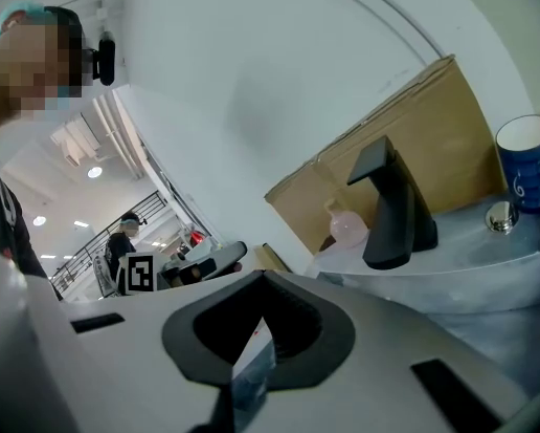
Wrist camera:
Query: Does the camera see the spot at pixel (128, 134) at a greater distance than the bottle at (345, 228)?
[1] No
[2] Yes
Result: [2] Yes
